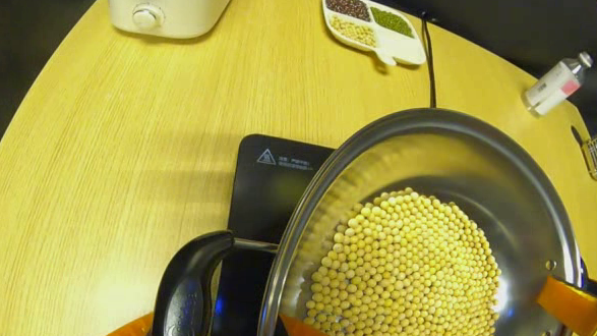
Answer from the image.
Prompt: What's the depth of pixel (40, 5) in this frame? Report lengths in centimetres.
Response: Roughly 24.1 cm.

Prompt: Guess how far pixel (423, 199) is from the lens. Report lengths in centimetres.
Response: Roughly 23.8 cm.

Prompt: Compared with pixel (34, 236), is pixel (161, 74) closer to the camera? Write 1 for yes and 0 for no.
Response: 0

Prompt: Say the depth of pixel (376, 209). Report lengths in centimetres.
Response: Roughly 22.4 cm.

Prompt: What's the camera's distance to pixel (440, 245)? Report lengths in centimetres.
Response: Roughly 22.6 cm.

Prompt: What's the depth to pixel (276, 239)? Report lengths in centimetres.
Response: Roughly 20.4 cm.

Prompt: How far would I have to move to get from pixel (376, 209) to pixel (161, 74) in a straight line? Report lengths in centimetres.
Response: Roughly 24.9 cm.

